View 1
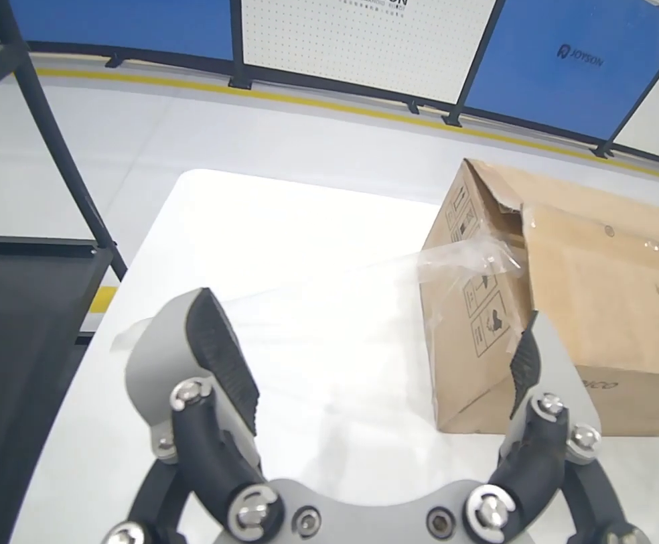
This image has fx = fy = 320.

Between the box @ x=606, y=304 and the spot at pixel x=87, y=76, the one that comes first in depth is the box @ x=606, y=304.
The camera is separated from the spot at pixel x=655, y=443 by 30.3 cm.
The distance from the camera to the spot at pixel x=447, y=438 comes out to 29.1 cm.
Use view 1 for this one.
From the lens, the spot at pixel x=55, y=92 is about 176.1 cm away.
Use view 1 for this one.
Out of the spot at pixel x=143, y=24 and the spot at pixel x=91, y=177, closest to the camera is the spot at pixel x=91, y=177.
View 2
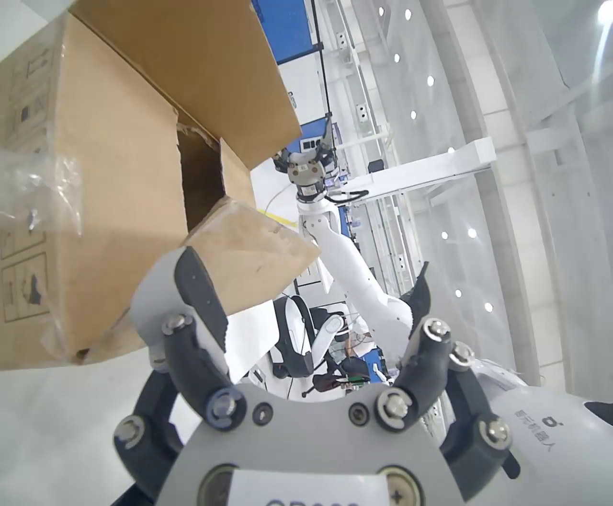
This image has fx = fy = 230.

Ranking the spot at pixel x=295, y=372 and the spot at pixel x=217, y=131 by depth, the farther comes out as the spot at pixel x=295, y=372.
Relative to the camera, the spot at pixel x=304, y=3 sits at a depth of 201.8 cm.
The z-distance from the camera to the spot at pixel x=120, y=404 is 25.6 cm.
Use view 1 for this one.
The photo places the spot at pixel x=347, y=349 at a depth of 34.9 cm.
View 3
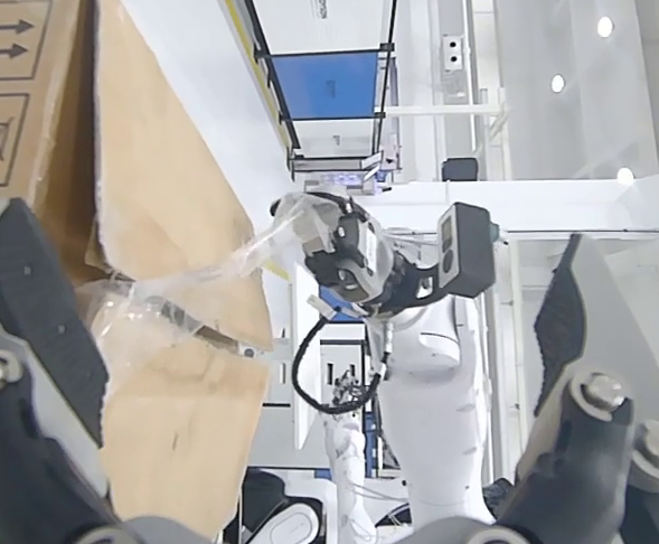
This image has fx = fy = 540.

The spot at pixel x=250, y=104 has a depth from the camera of 422.8 cm.
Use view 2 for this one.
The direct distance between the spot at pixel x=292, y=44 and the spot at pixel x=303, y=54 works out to 19.9 cm.
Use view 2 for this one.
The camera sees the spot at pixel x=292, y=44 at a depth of 244.3 cm.
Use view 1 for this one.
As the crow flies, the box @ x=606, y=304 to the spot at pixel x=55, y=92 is 240.6 cm.
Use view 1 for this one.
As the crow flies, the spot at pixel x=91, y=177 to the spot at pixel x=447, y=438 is 158.1 cm.
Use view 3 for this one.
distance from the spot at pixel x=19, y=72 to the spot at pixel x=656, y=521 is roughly 20.7 cm
